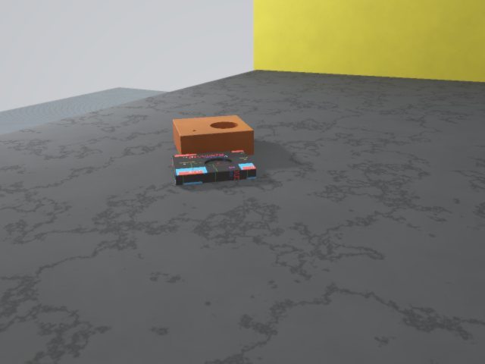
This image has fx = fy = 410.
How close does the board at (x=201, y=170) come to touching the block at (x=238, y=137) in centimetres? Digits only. 0.9
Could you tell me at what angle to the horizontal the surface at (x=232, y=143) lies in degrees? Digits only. 90
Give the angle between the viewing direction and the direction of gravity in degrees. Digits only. 68
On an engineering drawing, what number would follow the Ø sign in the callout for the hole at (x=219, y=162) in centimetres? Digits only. 3.3
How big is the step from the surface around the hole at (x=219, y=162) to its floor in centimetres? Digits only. 0.3
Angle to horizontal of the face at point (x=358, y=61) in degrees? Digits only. 90
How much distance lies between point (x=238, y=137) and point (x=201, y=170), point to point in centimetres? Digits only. 9.1
